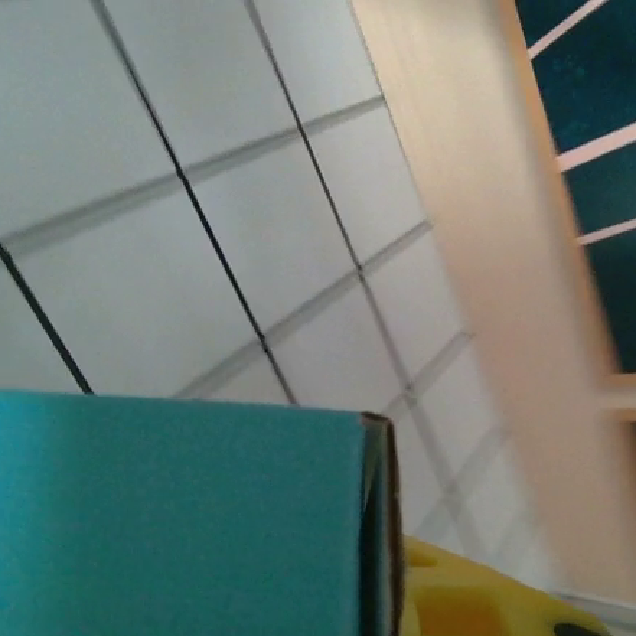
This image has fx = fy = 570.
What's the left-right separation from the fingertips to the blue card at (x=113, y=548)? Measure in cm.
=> 2.0 cm to the left or so.
